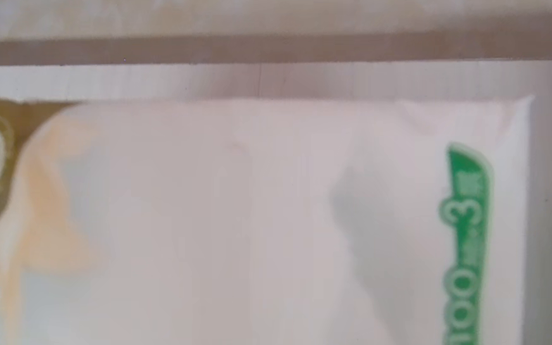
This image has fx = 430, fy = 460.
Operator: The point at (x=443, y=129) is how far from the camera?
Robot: 65 mm
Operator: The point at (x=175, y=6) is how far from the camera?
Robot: 280 mm
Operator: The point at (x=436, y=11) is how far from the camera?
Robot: 266 mm
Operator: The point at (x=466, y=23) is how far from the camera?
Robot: 262 mm
